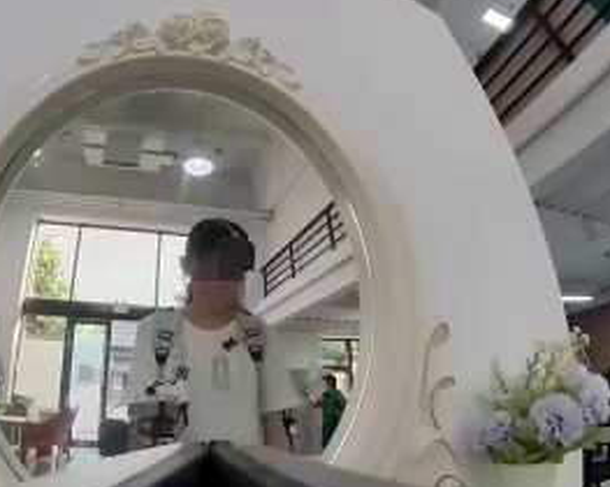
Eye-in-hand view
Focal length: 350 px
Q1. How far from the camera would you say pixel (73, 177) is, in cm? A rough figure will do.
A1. Around 36 cm.

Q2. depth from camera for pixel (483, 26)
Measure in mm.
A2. I'd estimate 4027 mm.

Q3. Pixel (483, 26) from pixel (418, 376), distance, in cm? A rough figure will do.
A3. Close to 507 cm.

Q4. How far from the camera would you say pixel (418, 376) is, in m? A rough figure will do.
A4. The camera is 0.37 m from pixel (418, 376).

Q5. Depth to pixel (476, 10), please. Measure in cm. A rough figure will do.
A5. 385 cm.

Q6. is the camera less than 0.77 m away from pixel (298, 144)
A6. Yep.

